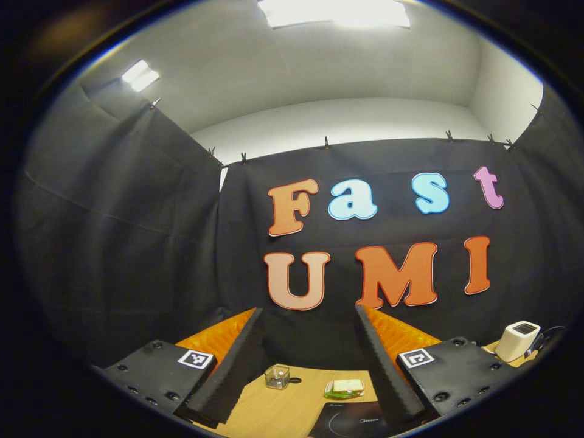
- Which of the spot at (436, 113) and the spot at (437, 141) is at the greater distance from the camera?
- The spot at (436, 113).
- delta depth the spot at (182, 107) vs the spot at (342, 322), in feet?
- The spot at (182, 107) sits 3.9 feet further back.
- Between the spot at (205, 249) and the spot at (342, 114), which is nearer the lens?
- The spot at (205, 249).
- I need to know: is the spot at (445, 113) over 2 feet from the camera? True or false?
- true
